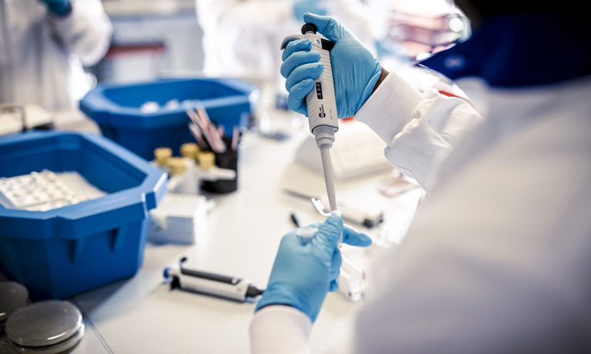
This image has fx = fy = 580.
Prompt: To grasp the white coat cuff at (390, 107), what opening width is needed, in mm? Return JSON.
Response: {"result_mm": 81}

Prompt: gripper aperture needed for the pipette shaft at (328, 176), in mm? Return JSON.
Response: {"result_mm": 12}

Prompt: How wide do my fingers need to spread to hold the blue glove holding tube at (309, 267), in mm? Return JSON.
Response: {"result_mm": 82}

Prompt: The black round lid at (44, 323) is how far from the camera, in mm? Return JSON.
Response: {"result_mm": 728}

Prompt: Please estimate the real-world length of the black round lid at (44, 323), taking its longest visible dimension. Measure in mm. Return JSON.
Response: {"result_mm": 96}

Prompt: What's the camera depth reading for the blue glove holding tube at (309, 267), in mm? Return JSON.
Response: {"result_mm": 647}

